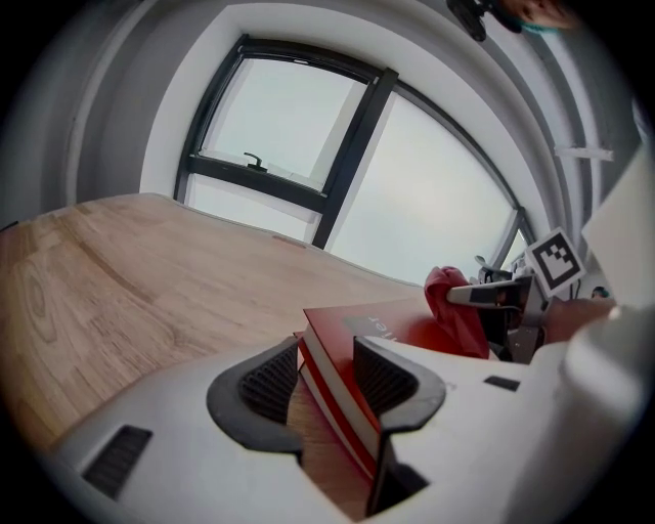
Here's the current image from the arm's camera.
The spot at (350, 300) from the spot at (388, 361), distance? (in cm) Just about 25.4 centimeters.
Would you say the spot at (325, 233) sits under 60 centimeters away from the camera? No.
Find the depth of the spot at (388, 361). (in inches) Roughly 2.5 inches.
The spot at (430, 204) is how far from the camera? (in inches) The spot at (430, 204) sits about 34.1 inches away.
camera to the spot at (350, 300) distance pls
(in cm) Depth: 31.4 centimeters.
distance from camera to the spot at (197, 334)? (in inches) The camera is 4.9 inches from the spot at (197, 334).
